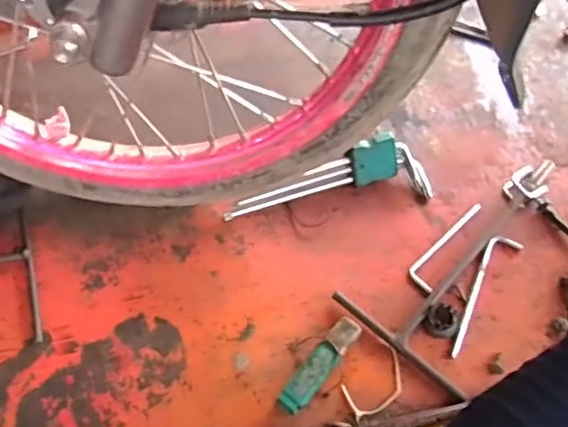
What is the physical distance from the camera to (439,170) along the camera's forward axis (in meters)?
0.676

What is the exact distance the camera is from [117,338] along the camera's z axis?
543 mm

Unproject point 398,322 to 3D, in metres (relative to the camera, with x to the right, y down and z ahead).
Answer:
(0.110, 0.107, 0.579)

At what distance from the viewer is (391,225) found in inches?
25.11

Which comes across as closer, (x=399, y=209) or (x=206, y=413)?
(x=206, y=413)

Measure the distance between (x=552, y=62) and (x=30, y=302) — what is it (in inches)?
27.17

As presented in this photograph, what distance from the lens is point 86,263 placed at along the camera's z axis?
1.900 feet

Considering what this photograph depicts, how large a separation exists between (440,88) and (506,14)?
32.1 centimetres

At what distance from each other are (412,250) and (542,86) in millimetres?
308

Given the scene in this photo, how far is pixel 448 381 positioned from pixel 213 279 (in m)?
0.242

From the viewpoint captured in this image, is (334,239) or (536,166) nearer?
(334,239)

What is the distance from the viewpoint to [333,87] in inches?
19.65

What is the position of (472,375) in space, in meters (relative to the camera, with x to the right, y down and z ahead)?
(0.173, 0.151, 0.557)

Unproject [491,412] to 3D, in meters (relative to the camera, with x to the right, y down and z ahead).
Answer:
(0.126, 0.122, 0.366)

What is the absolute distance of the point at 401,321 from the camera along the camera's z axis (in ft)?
1.901

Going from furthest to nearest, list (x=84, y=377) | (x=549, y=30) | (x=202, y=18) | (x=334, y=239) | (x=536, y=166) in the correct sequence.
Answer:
1. (x=549, y=30)
2. (x=536, y=166)
3. (x=334, y=239)
4. (x=84, y=377)
5. (x=202, y=18)

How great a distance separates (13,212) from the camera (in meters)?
0.601

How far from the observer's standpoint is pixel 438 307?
576mm

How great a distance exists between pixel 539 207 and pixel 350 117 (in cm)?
27.3

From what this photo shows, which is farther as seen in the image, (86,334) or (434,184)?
(434,184)

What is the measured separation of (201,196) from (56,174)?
0.148 m

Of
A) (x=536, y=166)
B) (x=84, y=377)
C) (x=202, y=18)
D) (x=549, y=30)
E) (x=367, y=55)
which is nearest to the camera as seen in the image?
(x=202, y=18)

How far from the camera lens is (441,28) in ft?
1.433
